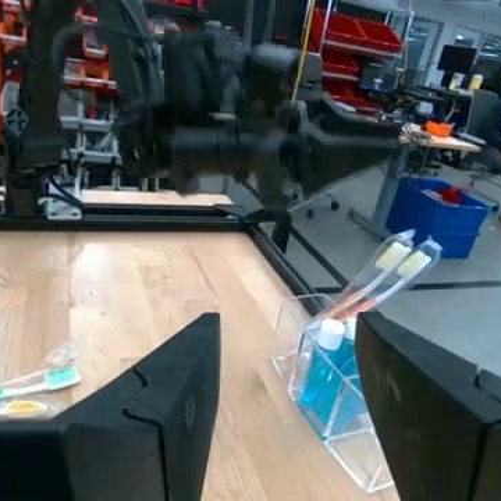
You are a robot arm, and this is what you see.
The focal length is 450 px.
gripper advance to level with the holder near (317, 370) (inches): 10.2
the holder near (317, 370) horizontal side vs hand: right
end effector line-up move for the white cap near (330, 336) (inches; use signs: + is right and down): (+2.7, +6.3)
measured fingertip distance to the toothbrush near (61, 377) (inches): 14.9
